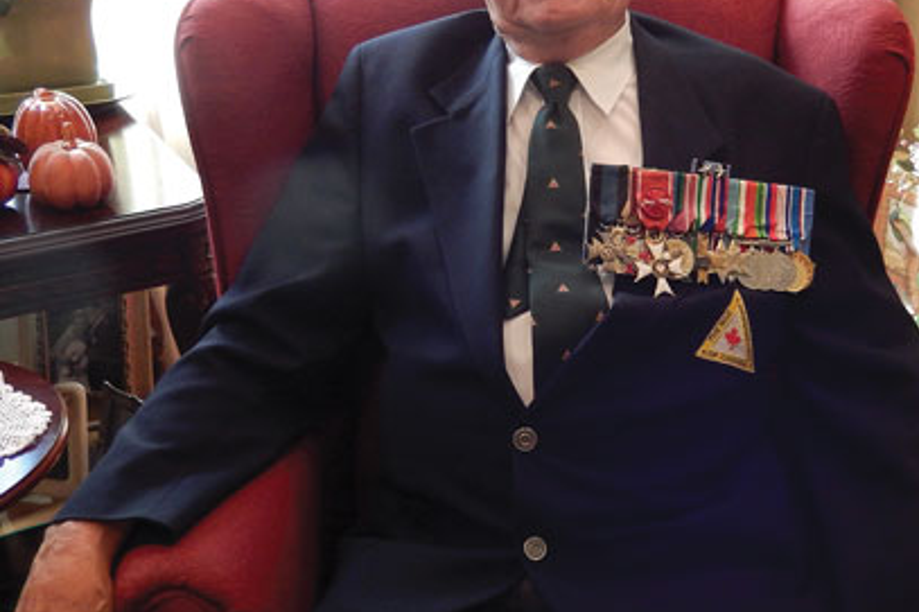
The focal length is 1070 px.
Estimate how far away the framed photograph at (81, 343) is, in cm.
206.1
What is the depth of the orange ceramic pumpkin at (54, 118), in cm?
147.9
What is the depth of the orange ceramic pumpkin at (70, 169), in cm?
138.4
